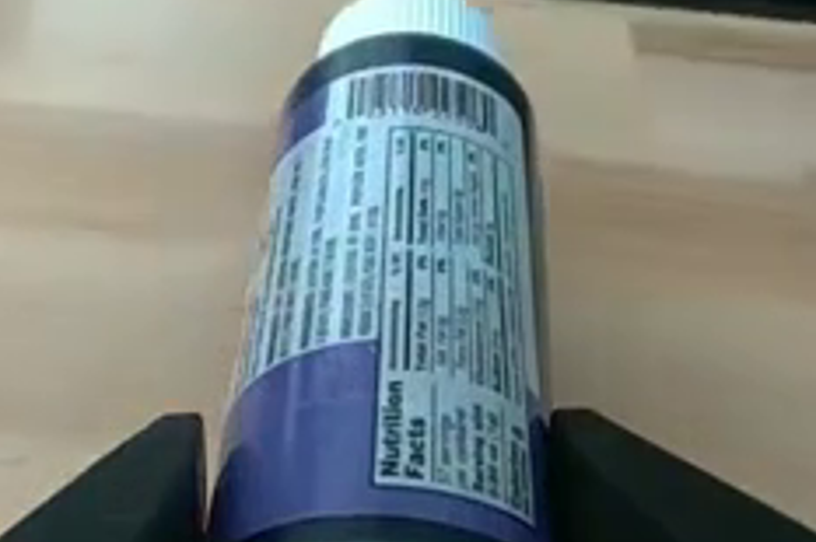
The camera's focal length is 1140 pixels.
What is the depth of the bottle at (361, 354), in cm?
11.2
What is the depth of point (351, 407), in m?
0.100
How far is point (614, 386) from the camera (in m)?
0.165
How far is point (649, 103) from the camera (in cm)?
22.3
